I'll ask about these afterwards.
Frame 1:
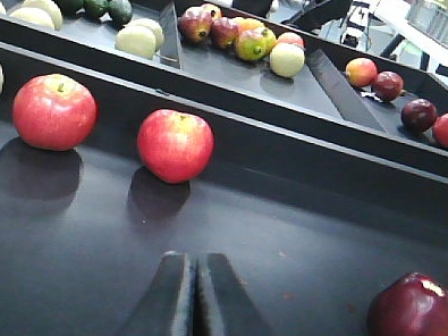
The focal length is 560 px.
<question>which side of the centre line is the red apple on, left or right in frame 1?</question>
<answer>left</answer>
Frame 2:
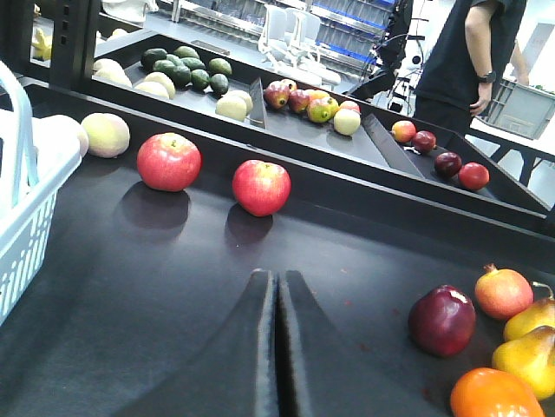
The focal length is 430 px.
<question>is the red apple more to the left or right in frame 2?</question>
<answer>left</answer>
